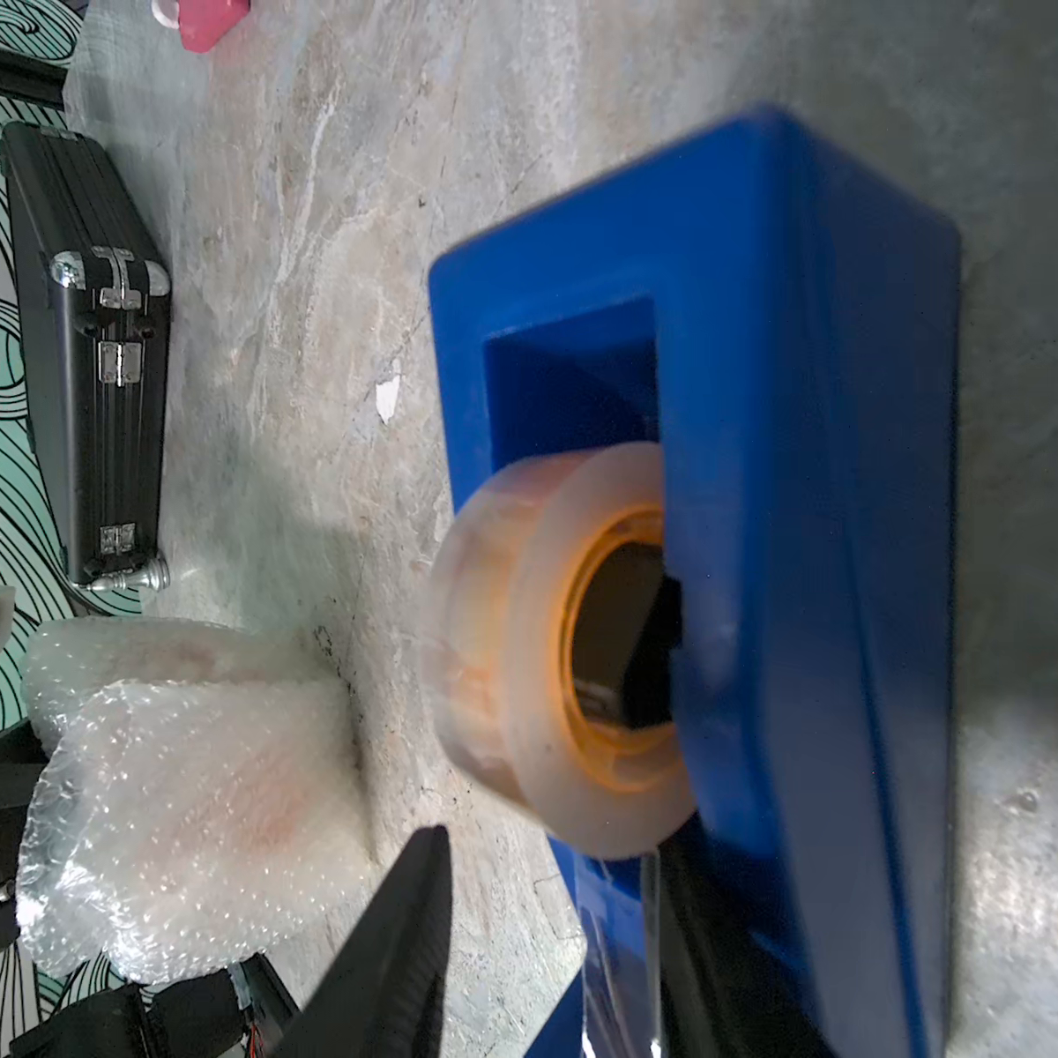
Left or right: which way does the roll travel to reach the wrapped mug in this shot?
Left.
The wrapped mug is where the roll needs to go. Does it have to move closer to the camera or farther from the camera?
Farther.
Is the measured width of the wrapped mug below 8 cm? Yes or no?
No.
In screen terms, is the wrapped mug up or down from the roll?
Down.
